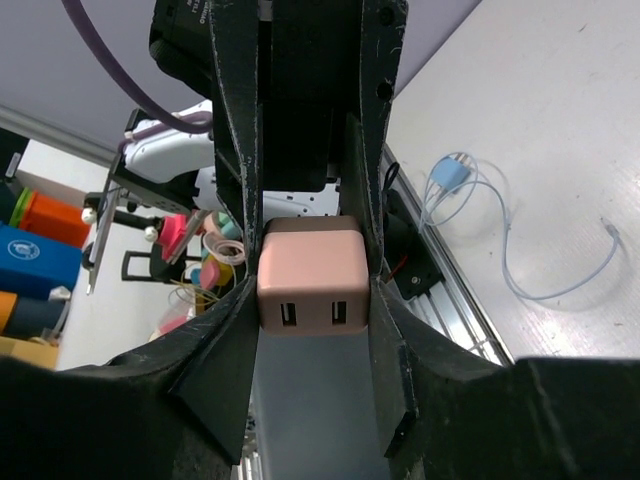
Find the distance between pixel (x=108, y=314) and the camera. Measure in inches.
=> 87.5 in
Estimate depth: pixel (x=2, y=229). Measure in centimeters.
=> 234.7 cm
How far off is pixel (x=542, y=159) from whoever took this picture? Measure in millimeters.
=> 498 mm
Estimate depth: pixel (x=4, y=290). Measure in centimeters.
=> 229.4 cm
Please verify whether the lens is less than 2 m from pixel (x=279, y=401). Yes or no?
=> yes
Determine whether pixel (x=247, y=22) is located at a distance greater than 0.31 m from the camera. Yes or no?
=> no
